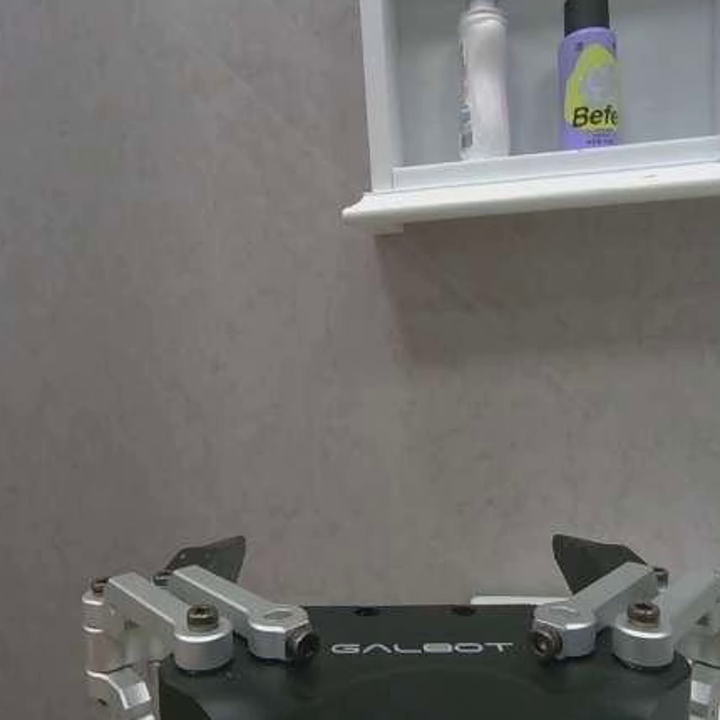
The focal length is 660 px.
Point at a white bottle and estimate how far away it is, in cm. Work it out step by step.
Position in the image: (484, 72)
Edges: (463, 73), (506, 72)
Apparent span = √((506 - 463)² + (73 - 72)²) = 43 px
Actual span ≈ 3.6 cm
Distance = focal length × actual span / apparent span = 660 × 3.6 / 43 = 55.3 cm
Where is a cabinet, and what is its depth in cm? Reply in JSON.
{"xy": [565, 188], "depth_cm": 48.4}
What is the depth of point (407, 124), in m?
0.612
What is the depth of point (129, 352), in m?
0.713
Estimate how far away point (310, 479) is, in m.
0.697
